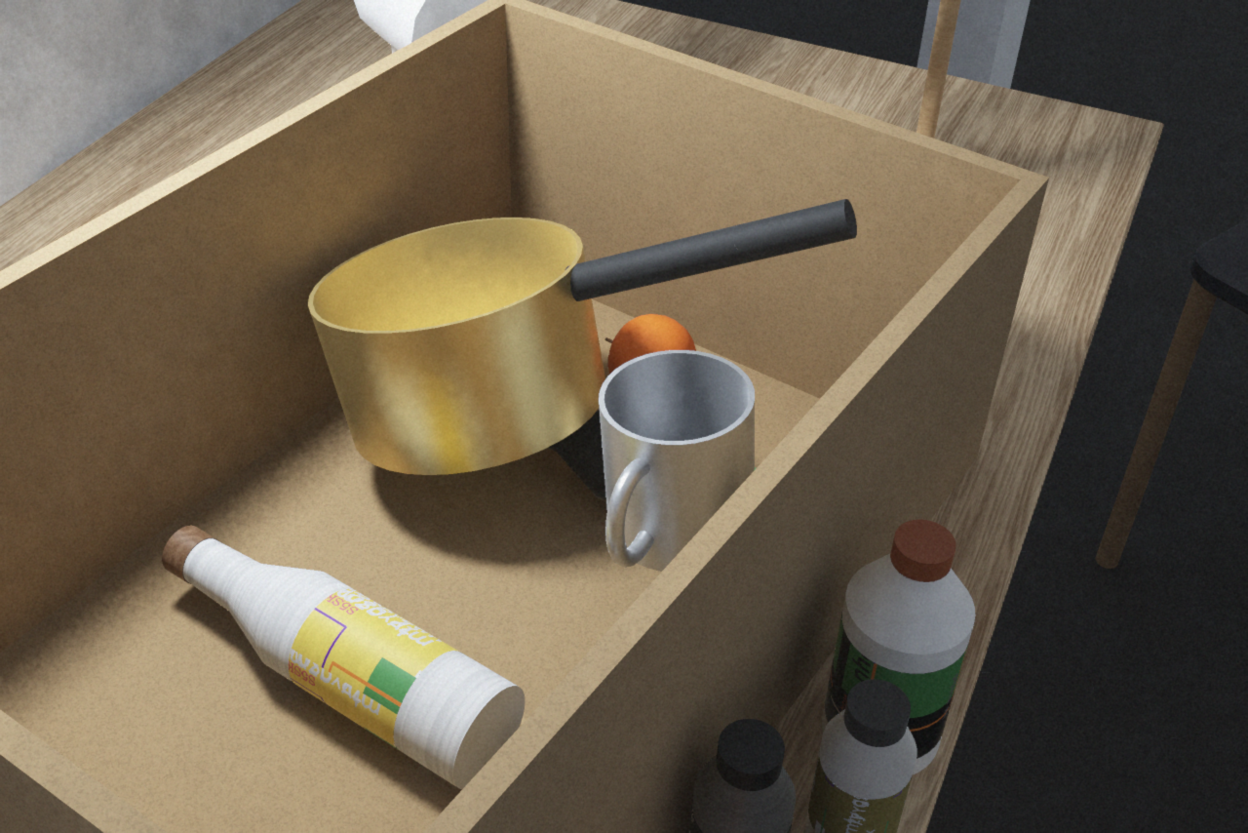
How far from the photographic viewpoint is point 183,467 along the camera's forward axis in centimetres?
88.7

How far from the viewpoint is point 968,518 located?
92.5 centimetres

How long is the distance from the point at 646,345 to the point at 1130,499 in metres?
0.974

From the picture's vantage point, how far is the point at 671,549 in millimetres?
785

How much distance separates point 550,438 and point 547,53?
29.1 centimetres

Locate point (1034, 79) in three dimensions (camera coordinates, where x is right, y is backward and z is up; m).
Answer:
(0.794, -2.761, 0.651)

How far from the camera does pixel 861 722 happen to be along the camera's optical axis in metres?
0.669

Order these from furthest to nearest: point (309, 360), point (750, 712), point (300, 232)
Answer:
point (309, 360)
point (300, 232)
point (750, 712)

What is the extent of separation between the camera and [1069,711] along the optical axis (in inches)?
63.88

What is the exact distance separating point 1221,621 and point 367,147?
127.7 centimetres

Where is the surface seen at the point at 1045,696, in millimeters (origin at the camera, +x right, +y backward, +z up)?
(483, -1637, -321)

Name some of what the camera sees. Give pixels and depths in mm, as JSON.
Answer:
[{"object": "mug", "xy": [672, 469], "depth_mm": 749}]

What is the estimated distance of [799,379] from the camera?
1.008 m

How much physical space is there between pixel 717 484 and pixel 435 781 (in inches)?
8.58

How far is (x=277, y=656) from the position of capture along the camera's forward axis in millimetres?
774

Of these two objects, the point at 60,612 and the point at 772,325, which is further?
the point at 772,325

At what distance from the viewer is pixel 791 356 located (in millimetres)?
1000

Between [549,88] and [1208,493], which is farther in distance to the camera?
[1208,493]
